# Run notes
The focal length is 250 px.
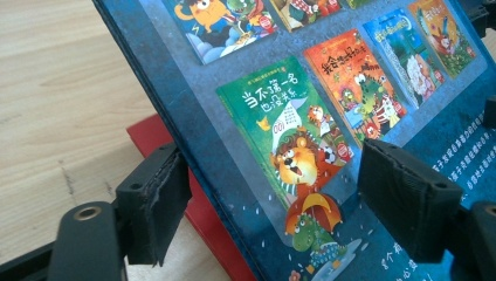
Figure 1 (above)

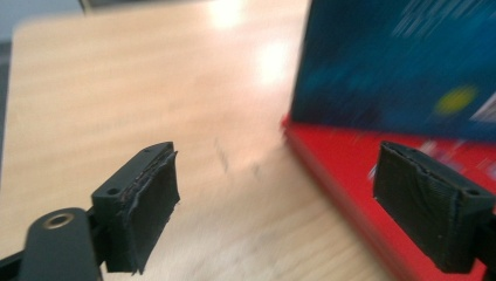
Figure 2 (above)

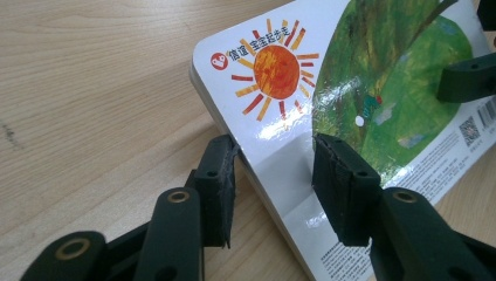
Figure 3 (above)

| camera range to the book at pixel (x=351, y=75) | 0.12 m |
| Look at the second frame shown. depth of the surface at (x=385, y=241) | 0.15 m |
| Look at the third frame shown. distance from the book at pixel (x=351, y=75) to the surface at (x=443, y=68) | 0.07 m |
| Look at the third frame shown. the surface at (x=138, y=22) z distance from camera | 0.17 m |
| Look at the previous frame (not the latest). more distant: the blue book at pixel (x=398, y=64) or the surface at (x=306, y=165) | the surface at (x=306, y=165) |
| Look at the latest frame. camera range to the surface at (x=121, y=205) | 0.12 m |
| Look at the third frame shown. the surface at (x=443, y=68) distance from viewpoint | 0.15 m |
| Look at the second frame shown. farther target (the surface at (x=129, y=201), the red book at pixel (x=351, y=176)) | the red book at pixel (x=351, y=176) |
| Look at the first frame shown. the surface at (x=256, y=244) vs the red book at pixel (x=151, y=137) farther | the red book at pixel (x=151, y=137) |
